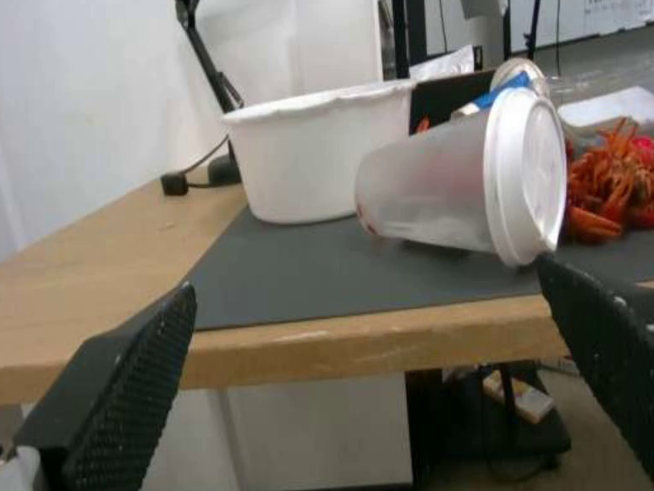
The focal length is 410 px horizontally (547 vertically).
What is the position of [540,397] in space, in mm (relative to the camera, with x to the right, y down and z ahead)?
(639, 341, 1223)

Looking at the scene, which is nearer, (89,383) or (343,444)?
(89,383)

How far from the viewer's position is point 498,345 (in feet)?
0.799

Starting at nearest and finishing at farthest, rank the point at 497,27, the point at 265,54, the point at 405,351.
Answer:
the point at 405,351
the point at 265,54
the point at 497,27

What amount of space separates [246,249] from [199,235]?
98 millimetres

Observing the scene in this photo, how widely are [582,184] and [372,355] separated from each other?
0.593 feet

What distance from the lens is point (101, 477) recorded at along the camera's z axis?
7.5 centimetres

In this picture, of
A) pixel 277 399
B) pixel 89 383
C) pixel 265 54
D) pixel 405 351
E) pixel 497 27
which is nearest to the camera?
pixel 89 383

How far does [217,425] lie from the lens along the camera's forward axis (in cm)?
103.1

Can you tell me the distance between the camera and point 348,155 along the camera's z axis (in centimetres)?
39.9

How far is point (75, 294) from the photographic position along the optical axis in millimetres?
380

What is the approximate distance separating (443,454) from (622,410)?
1162 mm

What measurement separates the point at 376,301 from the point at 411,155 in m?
0.089

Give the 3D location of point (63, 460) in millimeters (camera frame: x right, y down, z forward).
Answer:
(-44, 27, 68)

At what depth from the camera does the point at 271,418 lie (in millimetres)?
1079

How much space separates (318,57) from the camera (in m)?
0.797

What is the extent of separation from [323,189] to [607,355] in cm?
33.1

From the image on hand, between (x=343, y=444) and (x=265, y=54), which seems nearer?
(x=265, y=54)

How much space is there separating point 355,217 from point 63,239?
0.399m

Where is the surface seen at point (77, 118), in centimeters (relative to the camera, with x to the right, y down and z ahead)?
(-55.2, -21.2, 90.5)

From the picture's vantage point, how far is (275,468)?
1115 millimetres

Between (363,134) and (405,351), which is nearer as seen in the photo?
(405,351)

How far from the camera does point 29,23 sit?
2.846 feet
